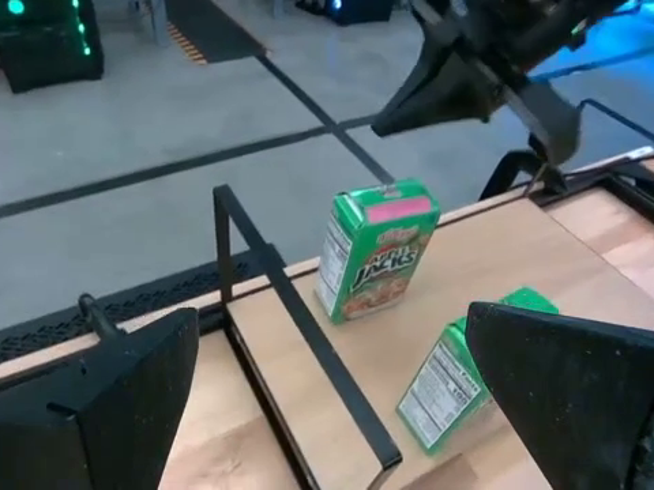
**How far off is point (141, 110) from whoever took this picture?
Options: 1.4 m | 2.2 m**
2.2 m

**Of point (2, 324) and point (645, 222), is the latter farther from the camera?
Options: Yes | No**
No

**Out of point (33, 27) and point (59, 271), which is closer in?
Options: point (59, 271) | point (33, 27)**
point (59, 271)

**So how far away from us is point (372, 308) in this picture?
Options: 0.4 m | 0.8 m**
0.4 m

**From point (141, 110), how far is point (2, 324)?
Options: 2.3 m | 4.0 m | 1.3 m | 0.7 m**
1.3 m

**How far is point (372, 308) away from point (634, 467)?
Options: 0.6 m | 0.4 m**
0.4 m

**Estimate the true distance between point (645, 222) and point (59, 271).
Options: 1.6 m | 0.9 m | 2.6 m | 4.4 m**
1.6 m

